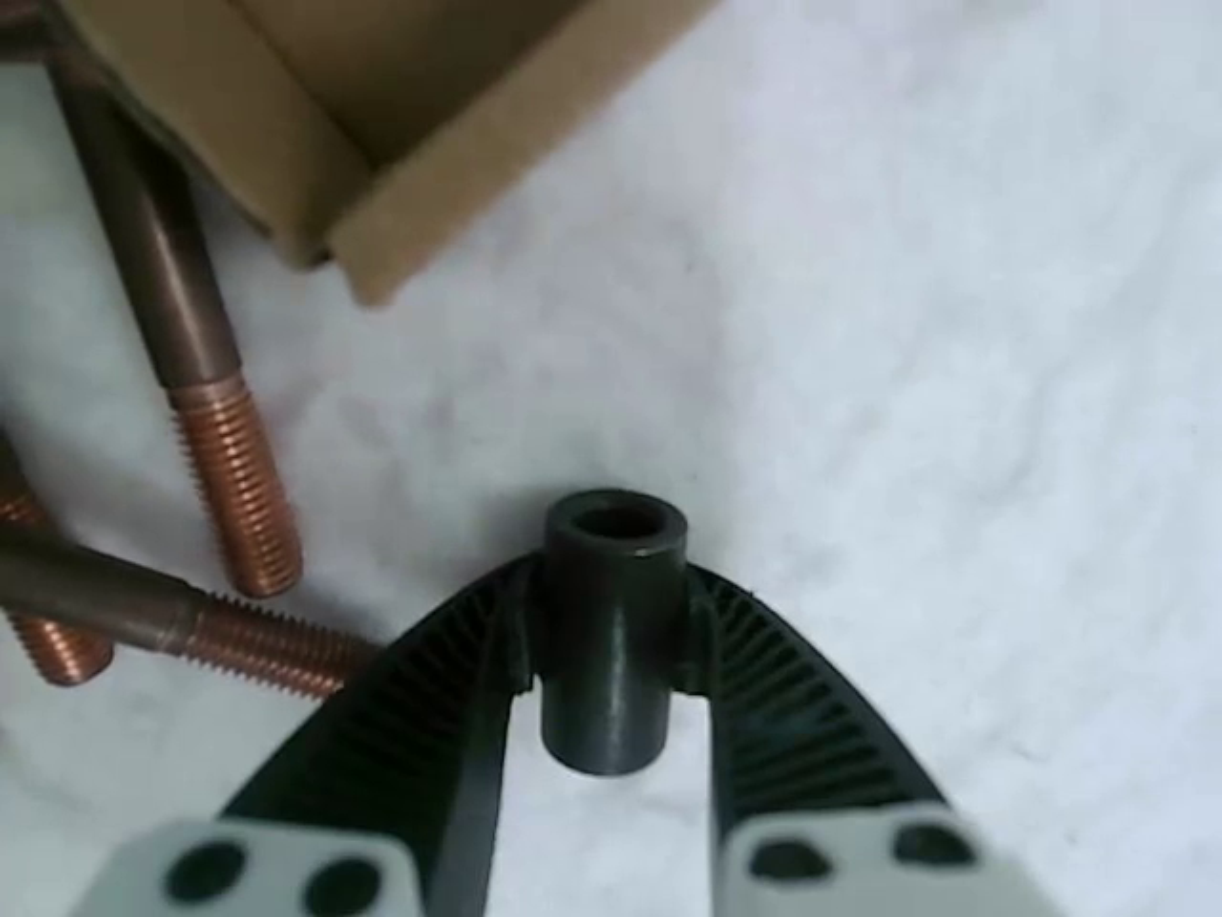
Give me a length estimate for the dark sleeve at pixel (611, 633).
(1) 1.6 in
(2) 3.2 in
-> 1
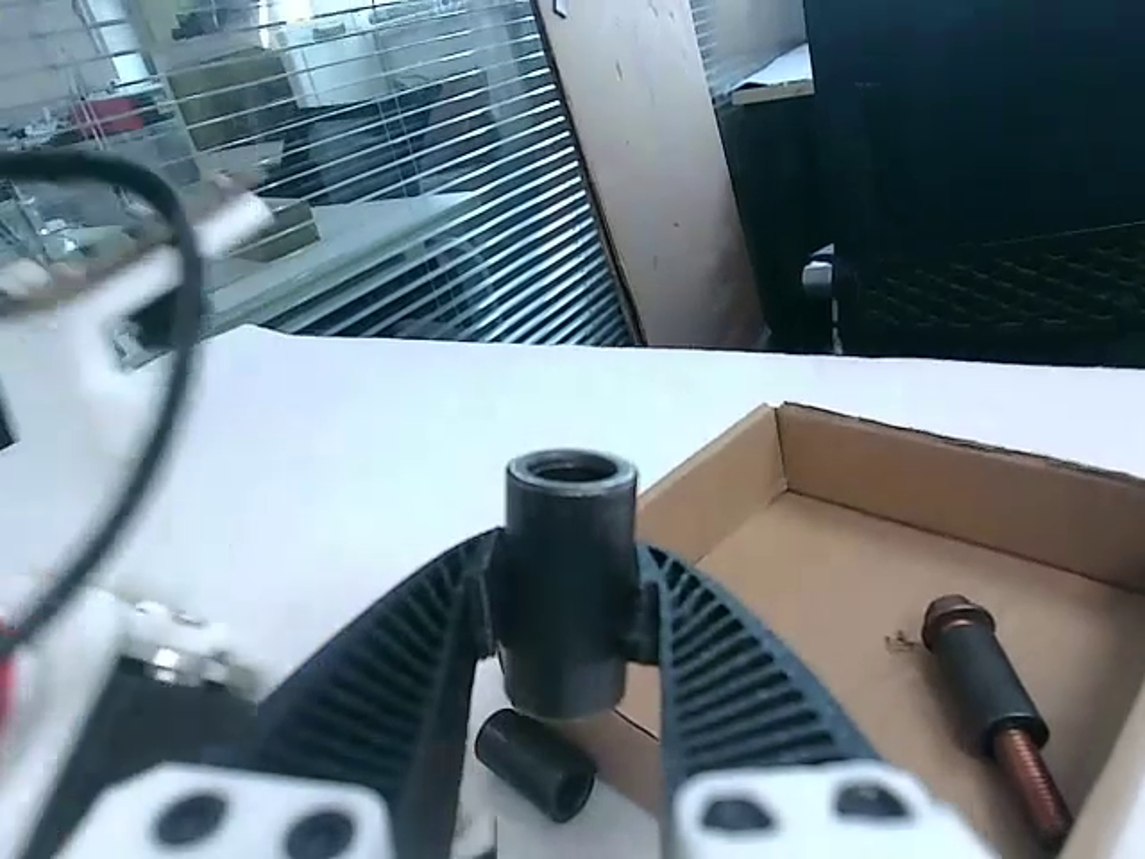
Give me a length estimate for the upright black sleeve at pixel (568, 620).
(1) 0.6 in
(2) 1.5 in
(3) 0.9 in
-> 2
